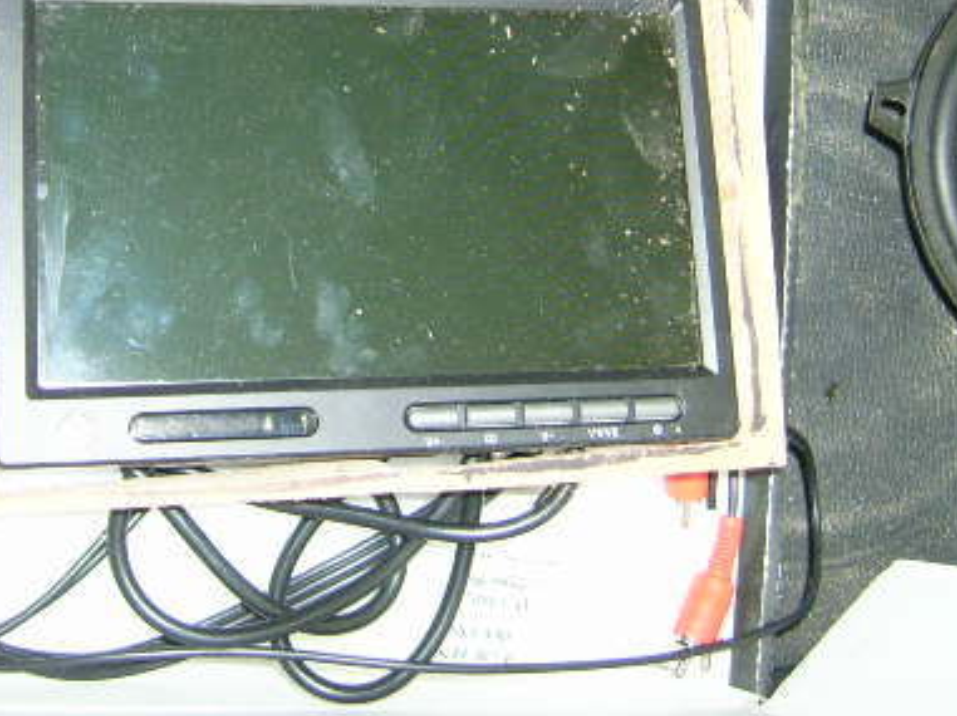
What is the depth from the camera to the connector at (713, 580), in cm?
40.0
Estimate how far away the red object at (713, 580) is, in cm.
40.0
